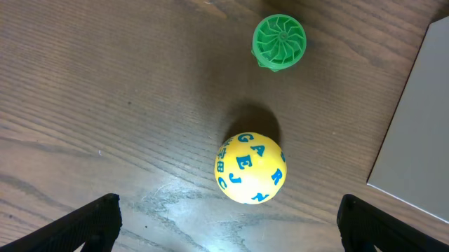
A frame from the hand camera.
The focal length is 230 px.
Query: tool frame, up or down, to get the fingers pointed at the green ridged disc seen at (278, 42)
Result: up
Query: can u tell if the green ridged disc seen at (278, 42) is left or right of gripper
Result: right
